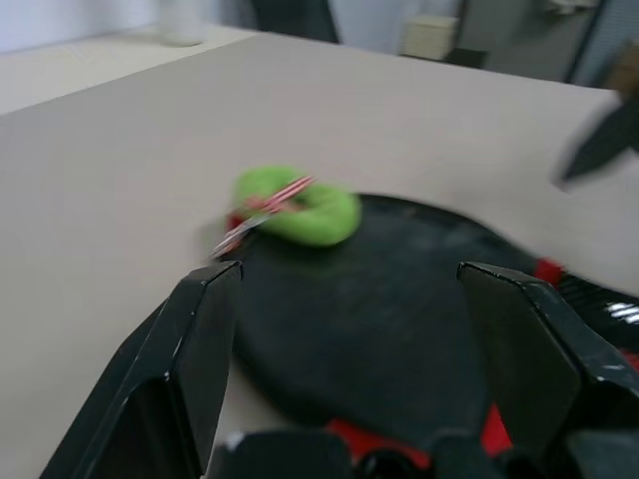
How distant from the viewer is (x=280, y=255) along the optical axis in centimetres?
22.6

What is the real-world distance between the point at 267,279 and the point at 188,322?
0.144 meters

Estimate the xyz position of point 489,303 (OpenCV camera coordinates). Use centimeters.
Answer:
(3.9, 1.4, 8.9)

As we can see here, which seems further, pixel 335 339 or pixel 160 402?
pixel 335 339

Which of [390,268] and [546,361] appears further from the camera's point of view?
[390,268]

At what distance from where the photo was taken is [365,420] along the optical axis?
0.156m

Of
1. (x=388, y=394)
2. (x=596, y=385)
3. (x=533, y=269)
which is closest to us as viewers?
(x=596, y=385)

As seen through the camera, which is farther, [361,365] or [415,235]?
[415,235]

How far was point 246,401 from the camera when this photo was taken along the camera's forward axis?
0.165m

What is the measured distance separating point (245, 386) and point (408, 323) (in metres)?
0.084

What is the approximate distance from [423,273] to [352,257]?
0.041m

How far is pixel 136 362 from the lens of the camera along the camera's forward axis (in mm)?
60

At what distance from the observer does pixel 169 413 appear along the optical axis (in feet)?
0.199

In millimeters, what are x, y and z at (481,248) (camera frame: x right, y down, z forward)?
(100, 5, 240)

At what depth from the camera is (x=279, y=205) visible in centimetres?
22.9

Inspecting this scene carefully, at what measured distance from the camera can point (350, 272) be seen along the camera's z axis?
0.727ft

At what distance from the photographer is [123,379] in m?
0.058

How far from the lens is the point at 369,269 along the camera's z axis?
0.737ft

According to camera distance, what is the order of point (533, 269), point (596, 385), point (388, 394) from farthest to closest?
point (533, 269) > point (388, 394) > point (596, 385)

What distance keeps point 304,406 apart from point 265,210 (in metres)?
0.112

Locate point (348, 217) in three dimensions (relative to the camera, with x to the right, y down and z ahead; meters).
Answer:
(0.018, -0.014, 0.236)

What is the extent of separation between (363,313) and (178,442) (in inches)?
5.71
